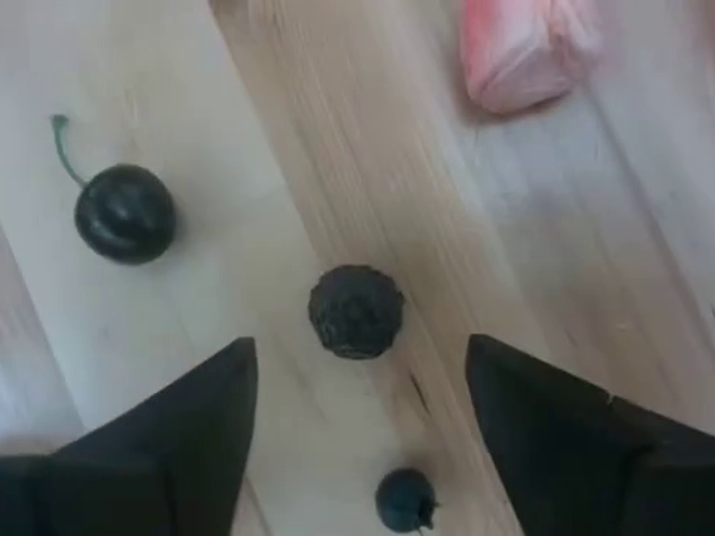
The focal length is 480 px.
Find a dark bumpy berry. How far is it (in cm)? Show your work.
Location: (356, 311)
Opposite edges: (308, 308), (403, 316)
Span in the image = sqrt((403 - 308)^2 + (316 - 308)^2) = 95 px
Real span: about 2.3 cm
Depth = focal length * real span / span in the image = 480 * 2.3 / 95 = 11.6 cm
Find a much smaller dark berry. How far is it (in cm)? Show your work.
Location: (404, 499)
Opposite edges: (376, 500), (435, 500)
Span in the image = 435 - 376 = 59 px
Real span: about 1.5 cm
Depth = focal length * real span / span in the image = 480 * 1.5 / 59 = 12.2 cm
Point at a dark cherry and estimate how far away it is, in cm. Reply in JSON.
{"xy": [124, 212], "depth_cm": 11.9}
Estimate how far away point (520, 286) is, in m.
0.118
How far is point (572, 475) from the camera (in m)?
0.069
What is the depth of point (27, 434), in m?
0.149
